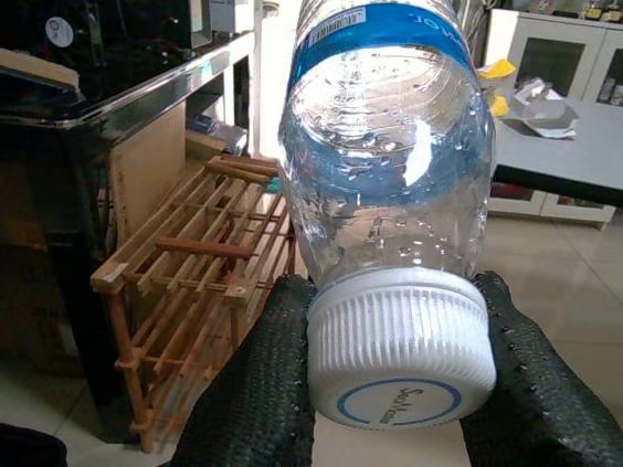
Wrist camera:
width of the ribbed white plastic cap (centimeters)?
Looks like 2.8cm.

